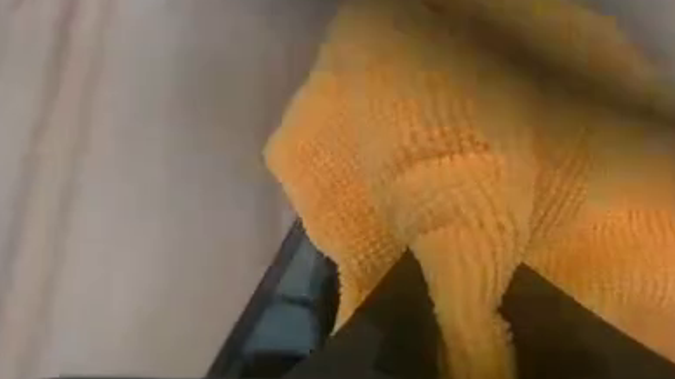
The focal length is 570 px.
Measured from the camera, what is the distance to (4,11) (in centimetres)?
19.5

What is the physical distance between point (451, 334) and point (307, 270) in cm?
8.3

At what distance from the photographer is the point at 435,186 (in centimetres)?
8.9

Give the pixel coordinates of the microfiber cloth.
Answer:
[533,179]

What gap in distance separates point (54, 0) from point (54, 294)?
0.096 meters

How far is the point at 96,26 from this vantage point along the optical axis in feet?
0.617

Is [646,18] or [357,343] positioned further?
[646,18]

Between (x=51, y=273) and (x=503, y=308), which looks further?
(x=51, y=273)

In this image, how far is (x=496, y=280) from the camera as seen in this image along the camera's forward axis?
0.267 feet

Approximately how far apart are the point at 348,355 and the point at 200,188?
0.115 metres

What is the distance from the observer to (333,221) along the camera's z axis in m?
0.111

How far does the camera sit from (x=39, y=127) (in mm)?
181

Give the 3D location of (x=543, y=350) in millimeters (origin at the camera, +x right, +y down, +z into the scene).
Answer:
(24, 19, 63)

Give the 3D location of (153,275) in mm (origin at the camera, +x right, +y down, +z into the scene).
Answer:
(-50, 24, 164)

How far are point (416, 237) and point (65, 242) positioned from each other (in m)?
0.122

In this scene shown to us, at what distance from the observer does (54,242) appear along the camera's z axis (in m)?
0.171

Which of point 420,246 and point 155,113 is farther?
point 155,113

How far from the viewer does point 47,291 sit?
0.550ft
